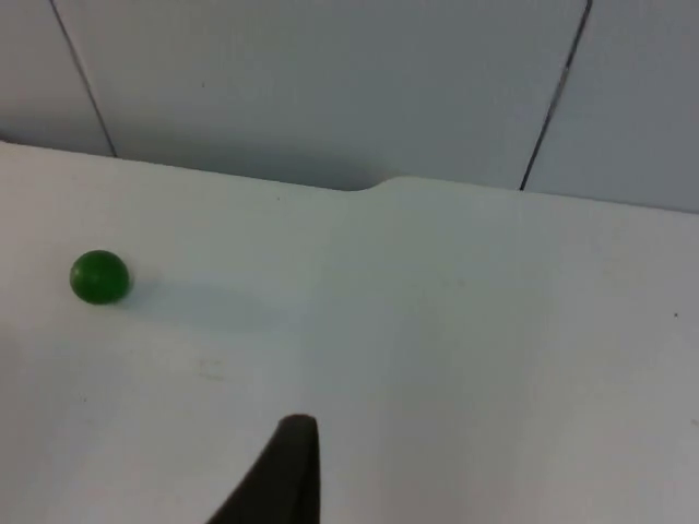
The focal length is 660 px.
Q: Quick sanity check: the wall at pixel column 366, row 98 more than 240 mm out from the camera? Format: JSON
A: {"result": true}
Q: What is the distance between the wall at pixel column 366, row 98 and the spot at column 61, row 219, measured point to point? (Unit: millimeters) Format: JSON
A: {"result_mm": 289}
Q: Where along the depth axis is the spot at column 127, row 380, counting from the camera? (Unit: millimeters) Format: JSON
A: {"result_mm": 509}
Q: Estimate the distance between the camera and the spot at column 126, row 355. (Unit: millimeters) Format: JSON
A: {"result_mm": 521}
Q: What is the depth value of the spot at column 455, row 379? (Unit: millimeters) Format: JSON
A: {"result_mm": 514}
Q: Tell me the distance from the viewpoint to the spot at column 457, row 297. (Unit: millimeters) Format: JSON
A: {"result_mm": 556}
Q: Guess how far the spot at column 316, row 263 is from the lens. (Unit: millimeters) Format: JSON
A: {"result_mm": 574}
